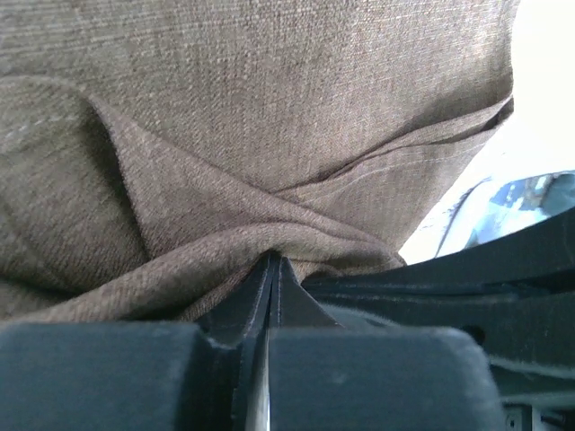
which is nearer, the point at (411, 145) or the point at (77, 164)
Between the point at (411, 145) and the point at (77, 164), the lens is nearest to the point at (77, 164).

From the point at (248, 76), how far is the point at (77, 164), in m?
The direct distance between the point at (248, 76) and the point at (77, 164) works out to 0.053m.

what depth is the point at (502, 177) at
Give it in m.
The range from the camera to the point at (502, 177) is 0.323m.

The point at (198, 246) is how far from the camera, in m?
The camera is separated from the point at (198, 246) by 0.104m.

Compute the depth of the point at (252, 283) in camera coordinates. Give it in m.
From the lens, the point at (252, 283) is about 0.111m away.

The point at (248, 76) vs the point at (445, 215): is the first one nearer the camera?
Yes.

